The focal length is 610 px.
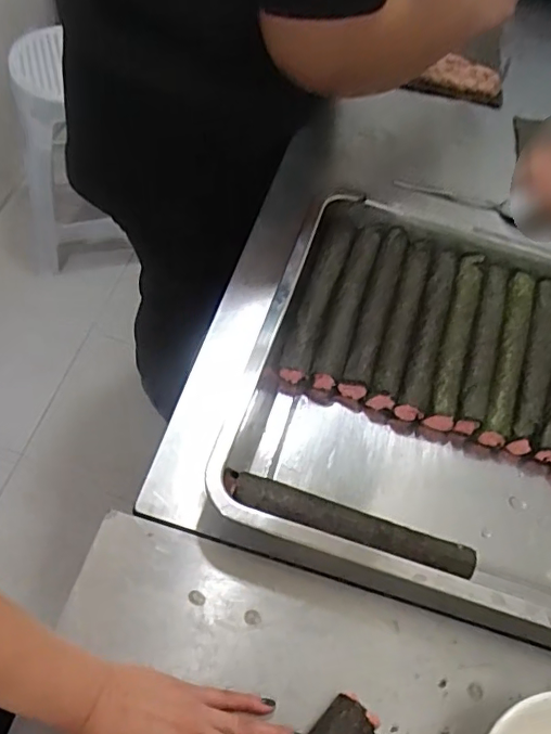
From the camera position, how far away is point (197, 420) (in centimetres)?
52.9

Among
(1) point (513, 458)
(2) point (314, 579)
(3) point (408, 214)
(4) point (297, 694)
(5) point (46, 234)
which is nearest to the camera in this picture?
(4) point (297, 694)

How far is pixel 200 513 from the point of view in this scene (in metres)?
0.483

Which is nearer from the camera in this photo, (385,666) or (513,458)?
(385,666)

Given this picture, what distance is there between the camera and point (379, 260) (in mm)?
634

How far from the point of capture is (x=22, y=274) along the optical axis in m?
1.590

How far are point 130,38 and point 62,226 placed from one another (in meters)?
0.963

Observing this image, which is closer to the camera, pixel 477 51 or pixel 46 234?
pixel 477 51

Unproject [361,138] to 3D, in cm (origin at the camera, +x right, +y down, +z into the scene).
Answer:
(9.7, -25.7, 74.5)

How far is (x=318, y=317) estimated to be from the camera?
584 mm

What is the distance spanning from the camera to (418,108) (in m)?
0.803

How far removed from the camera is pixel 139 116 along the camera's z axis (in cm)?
72.8

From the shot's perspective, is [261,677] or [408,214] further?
[408,214]

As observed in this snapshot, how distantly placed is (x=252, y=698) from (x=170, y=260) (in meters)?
0.671

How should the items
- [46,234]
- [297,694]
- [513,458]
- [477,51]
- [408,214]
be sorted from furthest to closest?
1. [46,234]
2. [477,51]
3. [408,214]
4. [513,458]
5. [297,694]

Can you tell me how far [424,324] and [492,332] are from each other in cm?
6.7

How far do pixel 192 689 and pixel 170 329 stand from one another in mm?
744

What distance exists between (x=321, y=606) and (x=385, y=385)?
207 mm

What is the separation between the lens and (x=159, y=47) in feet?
2.074

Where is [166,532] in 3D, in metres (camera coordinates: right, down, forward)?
(-0.088, 0.135, 0.472)

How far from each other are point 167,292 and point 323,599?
64.7 centimetres

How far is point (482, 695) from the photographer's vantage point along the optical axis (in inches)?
17.15

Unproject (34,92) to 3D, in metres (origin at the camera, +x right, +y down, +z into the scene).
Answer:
(-0.489, -0.543, 1.284)
